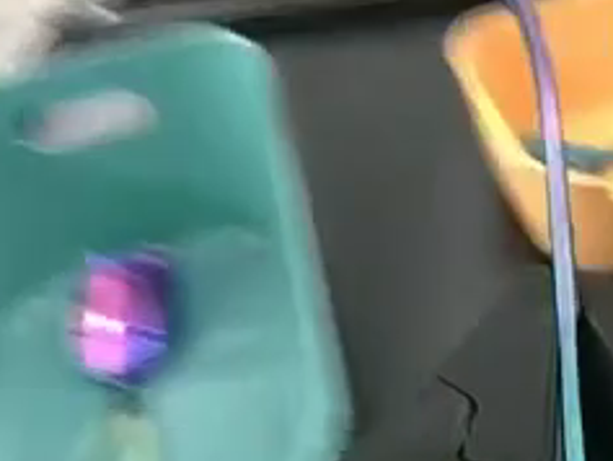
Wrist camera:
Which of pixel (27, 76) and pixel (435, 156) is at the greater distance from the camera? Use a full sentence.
Ranking pixel (27, 76) and pixel (435, 156) by depth, the farther comes out as pixel (435, 156).

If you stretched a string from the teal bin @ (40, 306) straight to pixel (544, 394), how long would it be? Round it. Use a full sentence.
The Euclidean distance from the teal bin @ (40, 306) to pixel (544, 394) measures 42 centimeters.

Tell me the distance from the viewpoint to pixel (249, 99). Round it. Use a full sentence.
The camera is separated from pixel (249, 99) by 40 centimeters.

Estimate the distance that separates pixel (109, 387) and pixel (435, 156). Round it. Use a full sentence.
Measured point to point, pixel (109, 387) and pixel (435, 156) are 21 centimeters apart.

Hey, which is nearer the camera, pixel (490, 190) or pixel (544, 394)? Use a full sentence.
Between pixel (490, 190) and pixel (544, 394), the one closer to the camera is pixel (544, 394).

